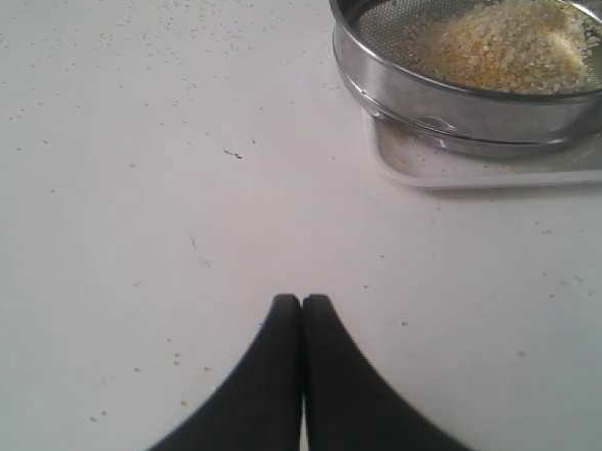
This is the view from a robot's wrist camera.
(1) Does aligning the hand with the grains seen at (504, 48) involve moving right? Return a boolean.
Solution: true
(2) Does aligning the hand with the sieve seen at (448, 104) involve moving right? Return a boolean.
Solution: true
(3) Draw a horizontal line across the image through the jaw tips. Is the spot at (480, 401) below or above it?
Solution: below
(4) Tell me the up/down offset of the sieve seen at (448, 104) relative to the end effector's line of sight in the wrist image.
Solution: up: 1.0 in
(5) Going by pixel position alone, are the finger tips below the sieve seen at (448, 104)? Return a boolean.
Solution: true
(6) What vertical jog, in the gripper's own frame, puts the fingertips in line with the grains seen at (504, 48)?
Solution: up: 1.9 in
